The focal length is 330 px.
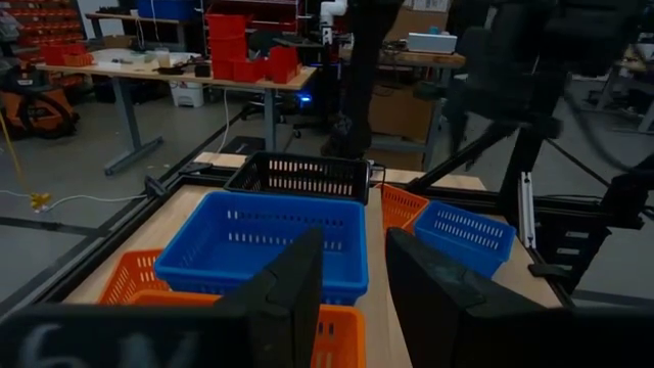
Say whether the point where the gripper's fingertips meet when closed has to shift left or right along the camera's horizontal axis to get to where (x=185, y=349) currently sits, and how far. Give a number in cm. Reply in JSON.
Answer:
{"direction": "left", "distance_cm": 2.5}

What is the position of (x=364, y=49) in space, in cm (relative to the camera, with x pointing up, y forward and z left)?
(24.0, 57.5, -6.1)

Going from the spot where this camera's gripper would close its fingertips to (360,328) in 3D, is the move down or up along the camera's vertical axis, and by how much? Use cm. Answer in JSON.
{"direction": "down", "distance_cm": 6.2}

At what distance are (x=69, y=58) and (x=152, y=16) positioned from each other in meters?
2.08

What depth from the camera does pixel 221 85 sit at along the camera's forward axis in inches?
83.77

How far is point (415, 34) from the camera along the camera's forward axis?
203.9 cm

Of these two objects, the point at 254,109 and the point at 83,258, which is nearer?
the point at 83,258

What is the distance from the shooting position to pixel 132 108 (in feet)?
9.10

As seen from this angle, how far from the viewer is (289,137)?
3.34 m

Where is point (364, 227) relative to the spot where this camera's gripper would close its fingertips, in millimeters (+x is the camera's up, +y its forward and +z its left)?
(-16, 181, -21)

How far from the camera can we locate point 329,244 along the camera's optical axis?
0.34 metres

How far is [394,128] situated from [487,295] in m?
2.43

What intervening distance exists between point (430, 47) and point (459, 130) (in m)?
1.85

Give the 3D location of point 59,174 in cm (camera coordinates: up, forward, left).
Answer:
(9.8, 252.8, 208.2)

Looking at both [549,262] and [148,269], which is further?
[549,262]

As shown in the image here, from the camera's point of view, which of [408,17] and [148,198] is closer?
[148,198]

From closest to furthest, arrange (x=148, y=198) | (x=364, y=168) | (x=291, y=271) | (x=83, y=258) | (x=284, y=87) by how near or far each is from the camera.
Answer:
(x=291, y=271)
(x=364, y=168)
(x=83, y=258)
(x=148, y=198)
(x=284, y=87)

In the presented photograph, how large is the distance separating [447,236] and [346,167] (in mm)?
295

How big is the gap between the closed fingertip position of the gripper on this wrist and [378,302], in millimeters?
211

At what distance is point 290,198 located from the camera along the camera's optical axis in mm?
326

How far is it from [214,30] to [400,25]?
1239mm

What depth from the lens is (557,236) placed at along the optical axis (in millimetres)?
710

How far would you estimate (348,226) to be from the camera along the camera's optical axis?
12.95 inches

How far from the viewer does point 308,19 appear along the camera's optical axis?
12.108 ft

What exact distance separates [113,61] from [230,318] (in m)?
2.98

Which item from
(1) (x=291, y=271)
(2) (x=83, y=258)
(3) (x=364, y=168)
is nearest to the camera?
(1) (x=291, y=271)

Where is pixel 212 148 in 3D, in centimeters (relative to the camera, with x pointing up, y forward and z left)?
(36.3, 313.2, 111.1)
